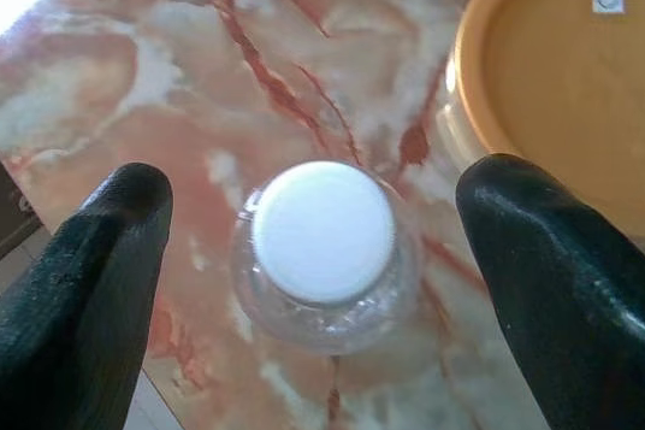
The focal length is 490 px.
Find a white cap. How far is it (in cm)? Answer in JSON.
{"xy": [323, 221], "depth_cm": 9.7}
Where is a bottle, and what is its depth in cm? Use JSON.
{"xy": [325, 271], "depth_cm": 9.3}
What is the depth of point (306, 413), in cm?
20.3
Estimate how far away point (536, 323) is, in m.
0.074
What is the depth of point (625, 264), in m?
0.061
